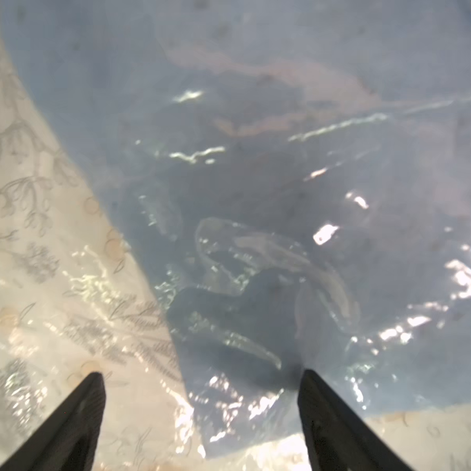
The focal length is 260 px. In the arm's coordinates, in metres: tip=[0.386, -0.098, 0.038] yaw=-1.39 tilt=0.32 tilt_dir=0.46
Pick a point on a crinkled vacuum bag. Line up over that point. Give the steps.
Crinkled vacuum bag: pixel (197, 198)
Going straight down, the gripper lands at: (201, 343)
Error right in the picture: about -0.002 m
Error up in the picture: about 0.061 m
Picture right, in the arm's axes = (cos(yaw), sin(yaw)) = (cos(-1.39), sin(-1.39)) = (0.180, -0.984)
Picture up, in the arm's axes = (-sin(yaw), cos(yaw)) = (0.984, 0.180)
Move = error right * picture right + error up * picture up = -0.002 * (0.180, -0.984) + 0.061 * (0.984, 0.180) = (0.060, 0.013) m
Goal = tip + move = (0.386, -0.098) + (0.060, 0.013) = (0.446, -0.085) m
Length of the move = sqrt(0.060^2 + 0.013^2) = 0.061 m
Lined up before moving (within 0.02 m)? 0.061 >= 0.02, so no
